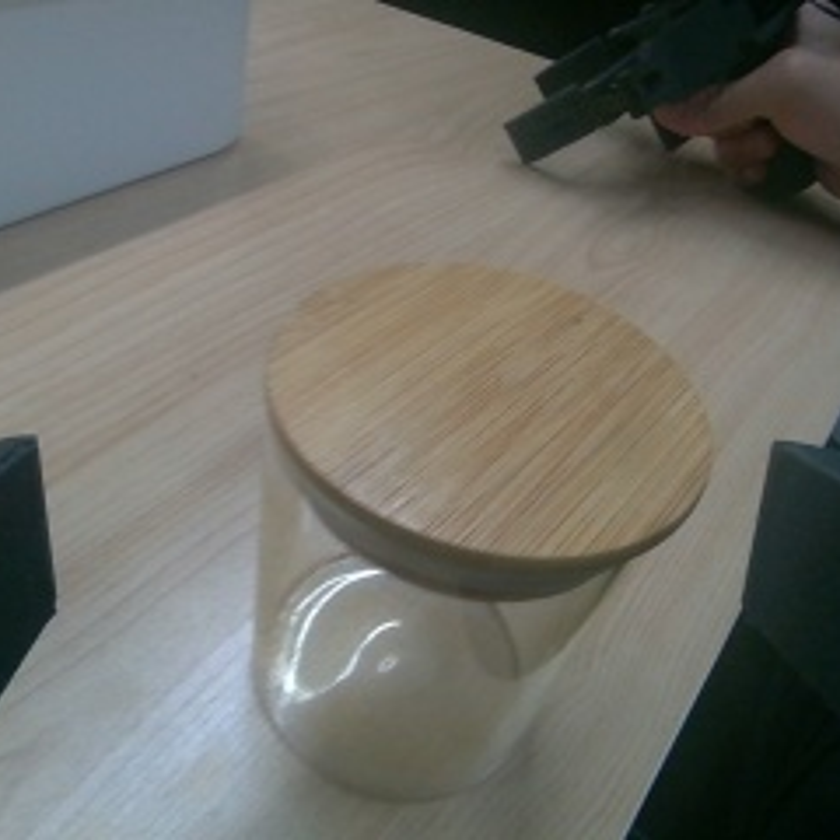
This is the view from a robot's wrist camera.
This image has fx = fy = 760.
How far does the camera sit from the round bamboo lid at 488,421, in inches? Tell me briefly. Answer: The distance between the lens and the round bamboo lid at 488,421 is 4.3 in.
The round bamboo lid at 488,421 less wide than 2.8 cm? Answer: nope
